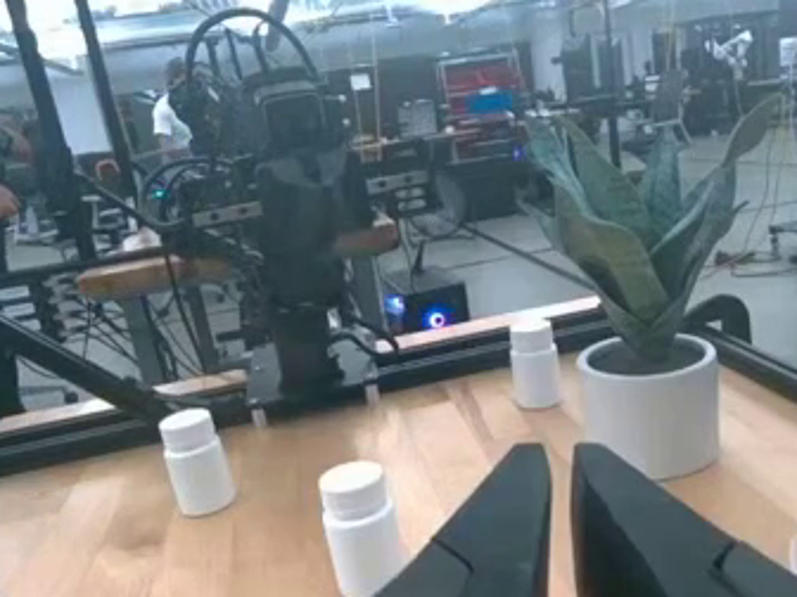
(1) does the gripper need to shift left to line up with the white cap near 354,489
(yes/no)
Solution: yes
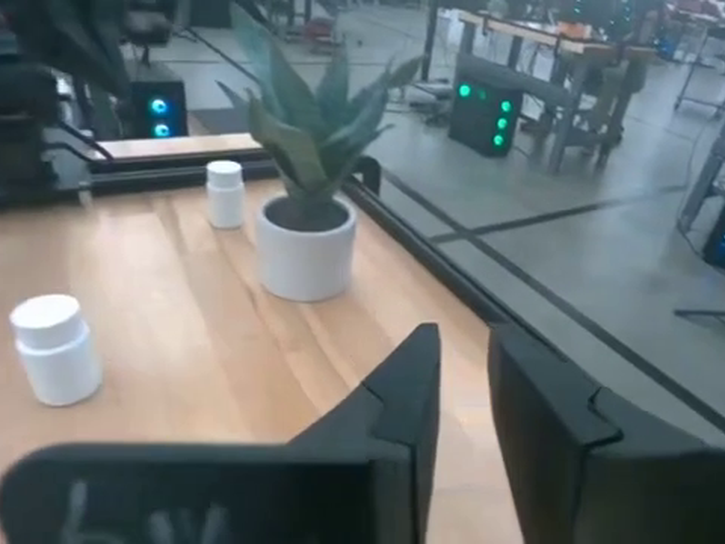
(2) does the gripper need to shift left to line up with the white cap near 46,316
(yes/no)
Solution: yes
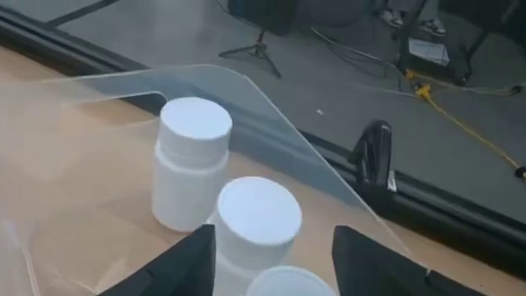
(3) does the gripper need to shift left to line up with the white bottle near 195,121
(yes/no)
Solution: yes
